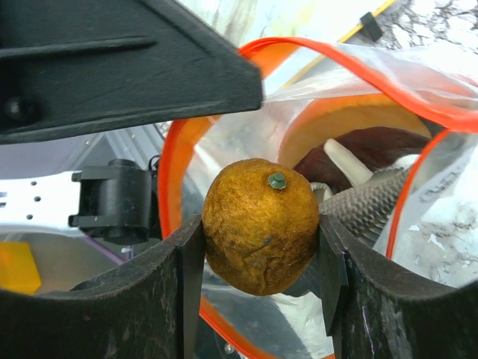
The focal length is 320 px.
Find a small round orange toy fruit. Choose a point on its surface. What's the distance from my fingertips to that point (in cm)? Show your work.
Where the fingertips would meet: pixel (263, 221), depth ≈ 14.9 cm
Small round orange toy fruit: pixel (261, 226), depth ≈ 12.0 cm
Forward = object depth − fingertip depth = 12.0 − 14.9 = -2.9 cm
Right of the fingertips ≈ 0.0 cm
Down from the fingertips ≈ -0.2 cm
Total distance = √(forward² + right² + down²) = √((-2.9)² + 0.0² + (-0.2)²) = 2.9 cm
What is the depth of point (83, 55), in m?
0.092
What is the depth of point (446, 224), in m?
0.310
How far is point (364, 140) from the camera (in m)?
0.203
